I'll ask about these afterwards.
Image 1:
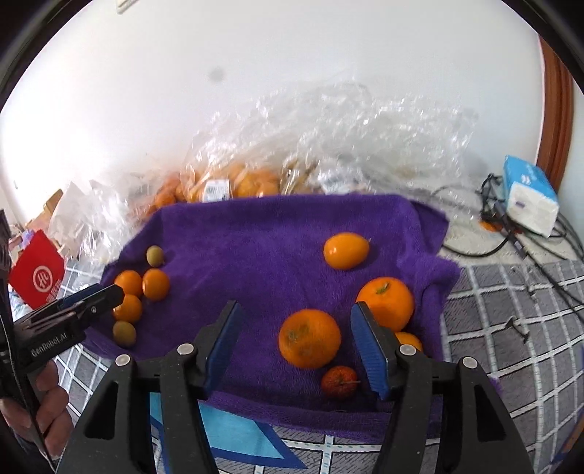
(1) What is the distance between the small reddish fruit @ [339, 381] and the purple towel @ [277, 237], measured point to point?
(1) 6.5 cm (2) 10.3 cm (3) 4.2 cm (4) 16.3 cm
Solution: 4
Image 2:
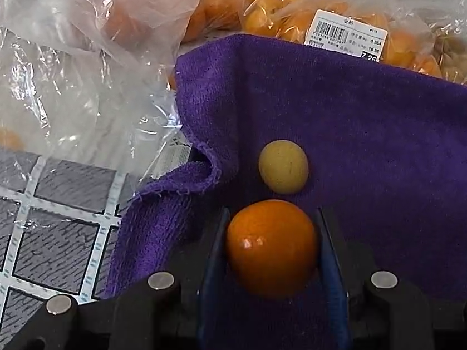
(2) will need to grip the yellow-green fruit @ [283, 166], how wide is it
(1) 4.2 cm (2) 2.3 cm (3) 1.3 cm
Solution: 2
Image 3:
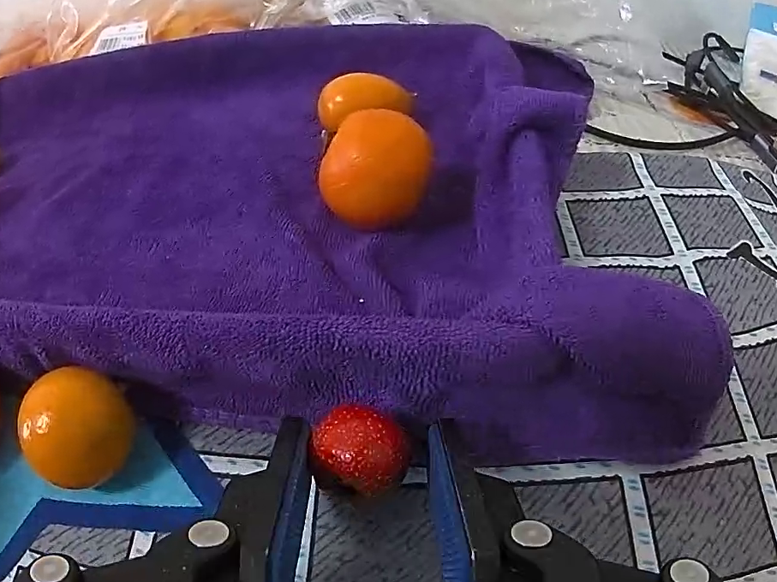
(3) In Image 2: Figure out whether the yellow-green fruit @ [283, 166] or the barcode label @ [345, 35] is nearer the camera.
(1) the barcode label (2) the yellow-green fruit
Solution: 2
